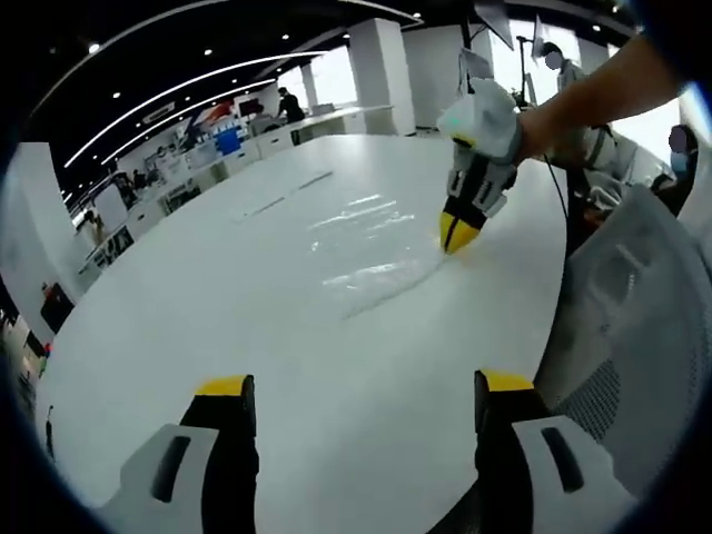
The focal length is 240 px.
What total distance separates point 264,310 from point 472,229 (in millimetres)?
269

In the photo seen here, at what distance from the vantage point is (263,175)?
77.3 cm

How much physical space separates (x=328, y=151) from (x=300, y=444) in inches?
35.87

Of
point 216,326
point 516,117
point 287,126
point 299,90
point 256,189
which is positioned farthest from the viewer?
point 299,90

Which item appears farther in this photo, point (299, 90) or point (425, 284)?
point (299, 90)

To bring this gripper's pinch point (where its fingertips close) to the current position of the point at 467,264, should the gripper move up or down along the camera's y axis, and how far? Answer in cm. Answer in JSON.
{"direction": "up", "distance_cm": 5.7}

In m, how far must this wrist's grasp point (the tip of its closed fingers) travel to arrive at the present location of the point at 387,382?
0.084

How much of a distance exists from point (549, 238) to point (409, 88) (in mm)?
4604

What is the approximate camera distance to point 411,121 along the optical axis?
151.76 inches

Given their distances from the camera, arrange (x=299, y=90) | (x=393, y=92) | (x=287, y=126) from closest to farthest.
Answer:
1. (x=287, y=126)
2. (x=393, y=92)
3. (x=299, y=90)

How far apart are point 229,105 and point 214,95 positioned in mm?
567

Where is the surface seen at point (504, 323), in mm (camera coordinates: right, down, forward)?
(145, 55, 207)

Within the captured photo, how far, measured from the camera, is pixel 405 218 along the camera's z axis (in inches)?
14.82

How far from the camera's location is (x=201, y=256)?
16.21 inches

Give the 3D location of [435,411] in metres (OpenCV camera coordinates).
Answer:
(0.059, 0.116, 0.161)

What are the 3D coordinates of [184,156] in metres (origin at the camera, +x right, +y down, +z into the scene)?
(-1.655, -1.045, 1.523)

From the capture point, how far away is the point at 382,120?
3.595 meters

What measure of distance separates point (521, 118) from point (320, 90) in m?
5.954

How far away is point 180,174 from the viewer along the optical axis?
1.578m

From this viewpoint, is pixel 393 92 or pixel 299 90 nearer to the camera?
pixel 393 92

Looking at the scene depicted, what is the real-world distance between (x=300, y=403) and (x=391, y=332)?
11.1 centimetres

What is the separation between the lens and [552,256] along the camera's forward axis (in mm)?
257

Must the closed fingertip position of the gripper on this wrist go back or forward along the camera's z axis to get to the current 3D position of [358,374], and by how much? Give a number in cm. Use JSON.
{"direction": "forward", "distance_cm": 7.5}

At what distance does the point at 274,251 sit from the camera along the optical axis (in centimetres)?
36.9

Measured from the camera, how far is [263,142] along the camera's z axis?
207.7 centimetres

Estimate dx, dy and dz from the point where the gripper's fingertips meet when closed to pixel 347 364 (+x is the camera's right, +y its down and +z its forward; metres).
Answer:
(-0.012, 0.038, 0.084)

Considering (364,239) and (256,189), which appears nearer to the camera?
(364,239)
